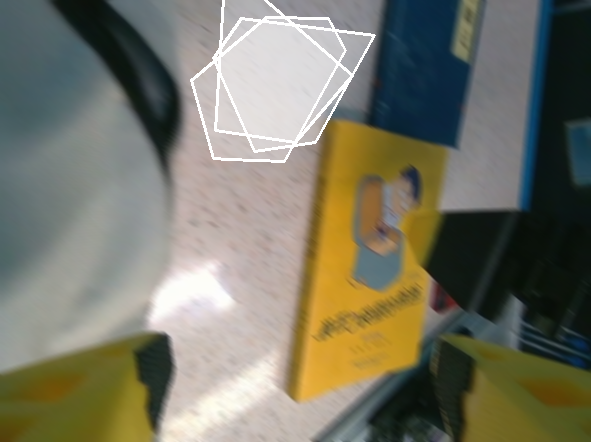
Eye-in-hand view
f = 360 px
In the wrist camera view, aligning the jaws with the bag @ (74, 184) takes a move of 7.4cm to the left and 3.1cm up.
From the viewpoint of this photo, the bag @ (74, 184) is 11.6cm away.
